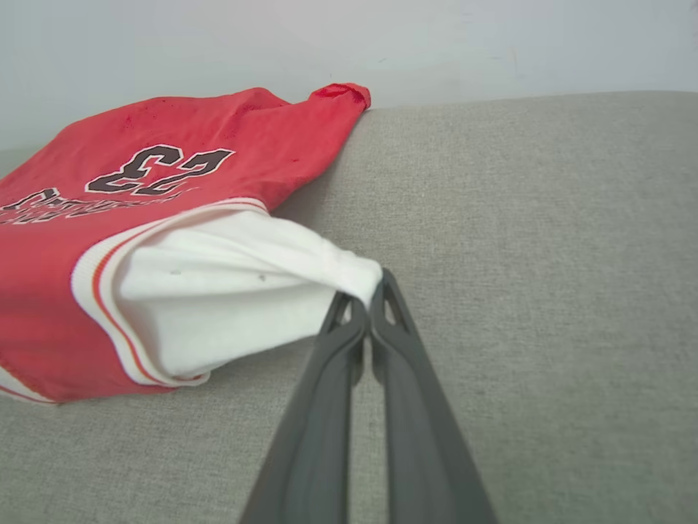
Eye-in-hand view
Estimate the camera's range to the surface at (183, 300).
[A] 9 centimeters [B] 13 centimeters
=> B
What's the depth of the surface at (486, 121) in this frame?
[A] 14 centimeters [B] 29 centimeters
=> B
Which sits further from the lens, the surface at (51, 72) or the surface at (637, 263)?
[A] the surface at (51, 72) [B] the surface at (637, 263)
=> A
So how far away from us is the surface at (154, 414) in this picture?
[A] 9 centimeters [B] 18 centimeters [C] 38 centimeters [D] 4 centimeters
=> B
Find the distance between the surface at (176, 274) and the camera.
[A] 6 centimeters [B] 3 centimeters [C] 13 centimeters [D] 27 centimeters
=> C
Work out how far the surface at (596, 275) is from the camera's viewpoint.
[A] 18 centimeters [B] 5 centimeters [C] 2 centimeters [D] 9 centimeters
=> A
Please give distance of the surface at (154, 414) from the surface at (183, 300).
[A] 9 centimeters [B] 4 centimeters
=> A
